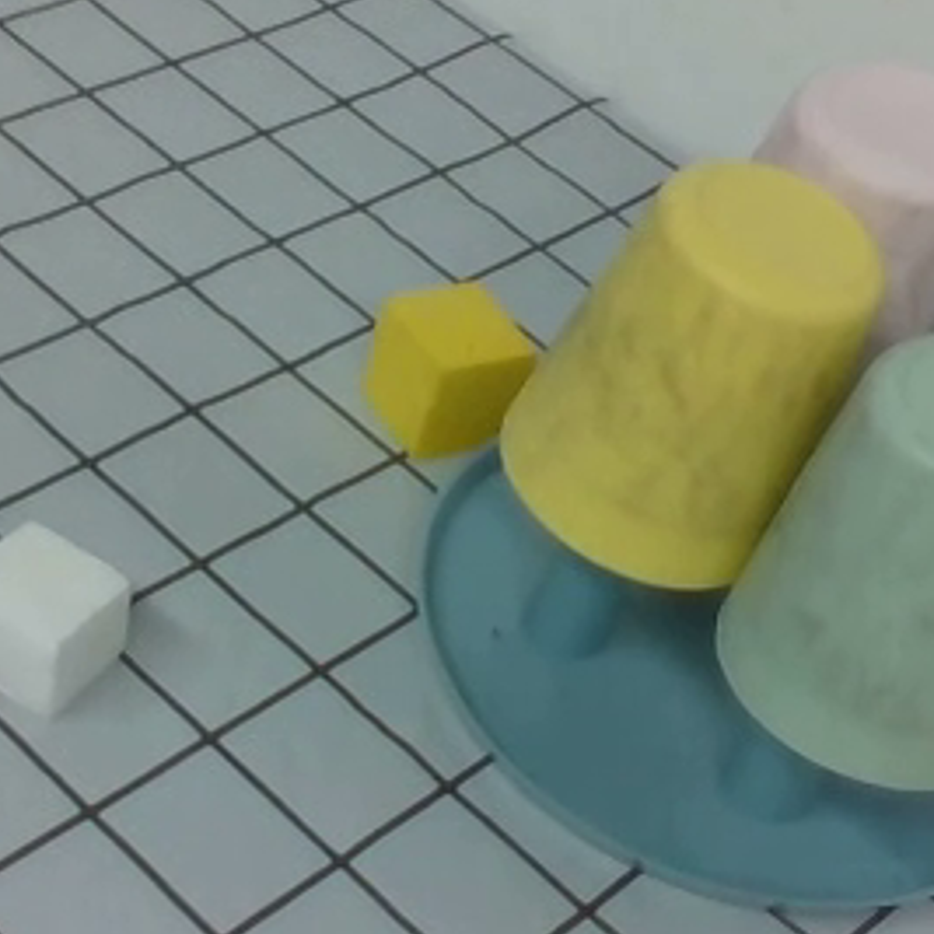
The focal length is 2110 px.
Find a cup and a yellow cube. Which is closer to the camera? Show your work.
Cup: pixel (890, 620), depth ≈ 46.1 cm
Yellow cube: pixel (449, 365), depth ≈ 60.2 cm
Compare the depths: 46.1 < 60.2
Closer to the camera: cup
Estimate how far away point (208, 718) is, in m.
0.53
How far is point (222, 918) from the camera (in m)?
0.49
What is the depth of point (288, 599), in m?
0.57
